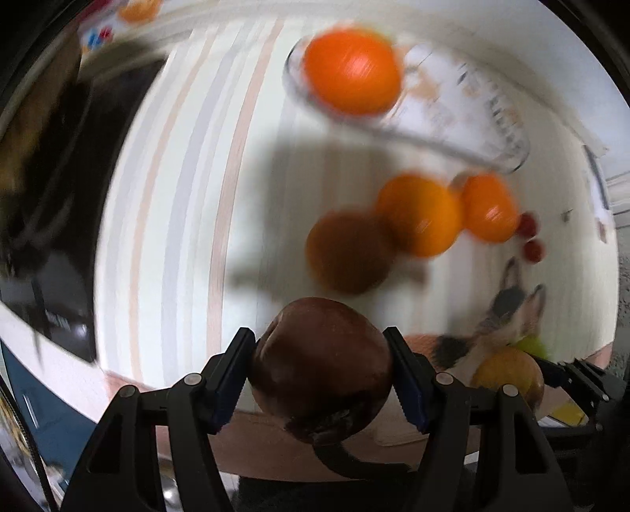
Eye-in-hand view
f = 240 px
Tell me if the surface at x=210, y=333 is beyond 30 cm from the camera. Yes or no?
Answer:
No.
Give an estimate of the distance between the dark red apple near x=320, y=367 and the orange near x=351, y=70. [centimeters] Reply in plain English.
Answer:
Straight-line distance, the dark red apple near x=320, y=367 to the orange near x=351, y=70: 17.4 cm.
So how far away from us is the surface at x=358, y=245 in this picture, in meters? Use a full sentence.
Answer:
The camera sees the surface at x=358, y=245 at a depth of 0.138 m.
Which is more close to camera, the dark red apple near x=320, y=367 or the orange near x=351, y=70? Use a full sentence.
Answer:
Of the orange near x=351, y=70 and the dark red apple near x=320, y=367, the one nearer the lens is the dark red apple.
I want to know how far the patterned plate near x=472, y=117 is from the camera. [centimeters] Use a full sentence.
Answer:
The patterned plate near x=472, y=117 lies at roughly 19.6 cm from the camera.
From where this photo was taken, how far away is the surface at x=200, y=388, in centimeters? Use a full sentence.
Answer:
From the lens, the surface at x=200, y=388 is about 6.5 cm away.
